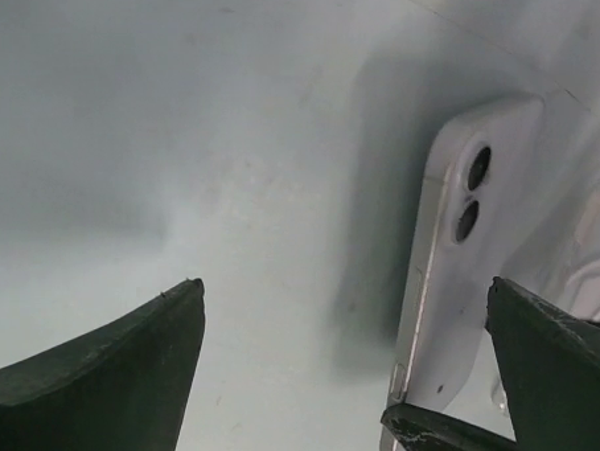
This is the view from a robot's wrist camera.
Operator: Which is closest to the camera between the spot at pixel [567, 97] and the spot at pixel [50, 303]?
(A) the spot at pixel [567, 97]
(B) the spot at pixel [50, 303]
Robot: (B)
Operator: I'd like the distance from the camera to the spot at pixel [161, 213].
(A) 6.3 inches
(B) 11.2 inches
(C) 3.6 inches
Robot: (A)
Operator: Between the spot at pixel [70, 357] and the spot at pixel [475, 11], what's closest to the camera?
(A) the spot at pixel [475, 11]
(B) the spot at pixel [70, 357]
Robot: (B)
Operator: For this image, determine the depth of the spot at pixel [58, 442].
(A) 4.7 inches
(B) 3.1 inches
(C) 2.0 inches
Robot: (B)
Operator: How far away from the viewer does the spot at pixel [276, 115] sit?
(A) 25.4 inches
(B) 12.5 inches
(C) 6.2 inches
(D) 51.6 inches
Robot: (C)
Operator: Give an estimate of the distance between the spot at pixel [161, 213] and the spot at pixel [475, 11].
(A) 4.6 inches
(B) 9.9 inches
Robot: (A)
Operator: I need the actual distance from the spot at pixel [58, 442] to the spot at pixel [50, 303], not the on-screen one.
(A) 5.8 inches
(B) 9.1 inches
(C) 2.4 inches
(D) 3.7 inches
Robot: (D)
